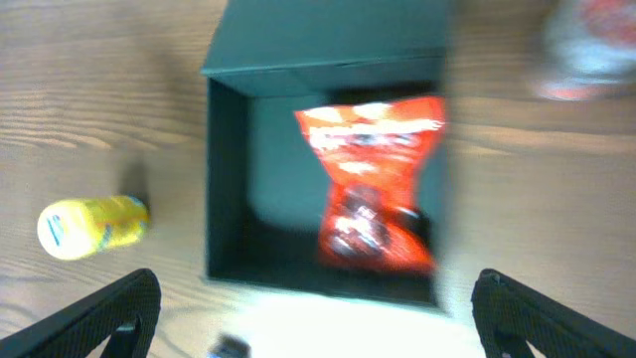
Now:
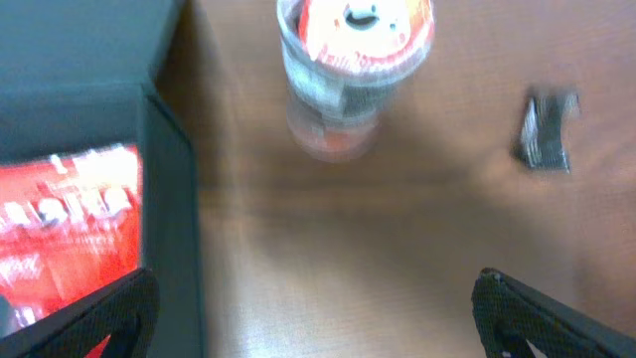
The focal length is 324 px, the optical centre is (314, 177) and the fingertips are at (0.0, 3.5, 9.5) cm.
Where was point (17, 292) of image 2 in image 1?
[367, 180]
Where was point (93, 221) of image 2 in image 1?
[400, 143]
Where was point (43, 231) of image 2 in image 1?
[369, 147]
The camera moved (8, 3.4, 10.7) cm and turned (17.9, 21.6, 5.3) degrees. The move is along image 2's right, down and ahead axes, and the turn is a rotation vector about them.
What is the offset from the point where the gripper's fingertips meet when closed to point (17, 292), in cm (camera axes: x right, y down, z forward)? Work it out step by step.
Match in image 1: (367, 180)
Lens distortion: small
With the camera's turn undone = (367, 180) rotated by (-17.9, -21.6, -5.3) degrees = (247, 287)
Shift in x = 247 − 17 = 230 px
Pixels from centre = 247 − 314 = -67 px
Depth = (focal length × move right − pixels from centre × move ahead) / shift = (324 × 8 − (-67) × 10.7) / 230 = (2592 − (-716.9)) / 230 = 3308.9 / 230 = 14.4 cm
Right of the camera ≈ -13.4 cm
Down from the camera ≈ 5.2 cm
Offset = (right, down, depth) − fingertips = (-13.4, 5.2, 14.4) − (0.0, 3.5, 9.5) = (-13.4, 1.7, 4.9) cm
If I closed now, would that point be between the fingertips? no
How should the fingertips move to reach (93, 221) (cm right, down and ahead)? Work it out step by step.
Match in image 1: (400, 143)
Lens distortion: small
With the camera's turn undone = (400, 143) rotated by (-17.9, -21.6, -5.3) degrees = (277, 244)
Shift in x = 277 − 93 = 184 px
Pixels from centre = 277 − 314 = -37 px
Depth = (focal length × move right − pixels from centre × move ahead) / shift = (324 × 8 − (-37) × 10.7) / 184 = (2592 − (-395.9)) / 184 = 2987.9 / 184 = 16.2 cm
Right of the camera ≈ -11.2 cm
Down from the camera ≈ 2.2 cm
Offset = (right, down, depth) − fingertips = (-11.2, 2.2, 16.2) − (0.0, 3.5, 9.5) = (-11.2, -1.3, 6.7) cm
If I closed now, would that point be between the fingertips? no
